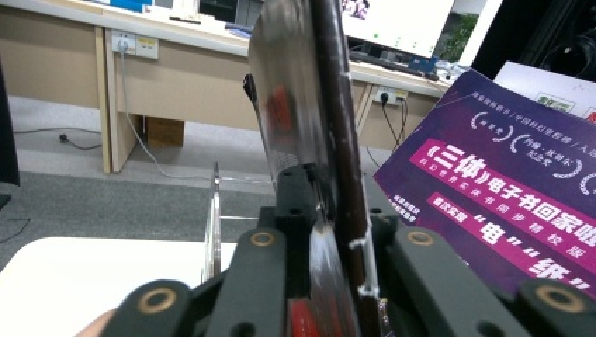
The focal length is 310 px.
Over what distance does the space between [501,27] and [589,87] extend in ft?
4.035

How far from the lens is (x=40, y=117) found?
1.769 metres

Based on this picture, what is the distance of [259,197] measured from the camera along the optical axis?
161.2cm

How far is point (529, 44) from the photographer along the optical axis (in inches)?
45.86

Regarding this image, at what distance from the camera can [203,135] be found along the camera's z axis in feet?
6.852

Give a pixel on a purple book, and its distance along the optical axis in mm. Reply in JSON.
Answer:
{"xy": [498, 204], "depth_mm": 187}

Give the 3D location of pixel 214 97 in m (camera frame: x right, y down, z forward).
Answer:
(-0.379, -0.328, 1.394)

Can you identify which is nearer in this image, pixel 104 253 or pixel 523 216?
pixel 523 216

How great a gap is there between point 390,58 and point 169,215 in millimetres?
1484

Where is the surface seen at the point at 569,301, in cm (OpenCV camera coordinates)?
(5.0, 2.4, 5.6)

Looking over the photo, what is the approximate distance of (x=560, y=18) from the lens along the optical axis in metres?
1.084

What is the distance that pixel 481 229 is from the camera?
18.8 cm

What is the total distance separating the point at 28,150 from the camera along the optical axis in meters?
1.478

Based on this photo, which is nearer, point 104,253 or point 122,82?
point 104,253

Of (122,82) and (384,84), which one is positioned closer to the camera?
(122,82)

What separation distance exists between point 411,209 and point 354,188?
18.3 cm

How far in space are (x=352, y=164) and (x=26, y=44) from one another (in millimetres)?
1583

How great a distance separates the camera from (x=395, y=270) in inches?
2.81
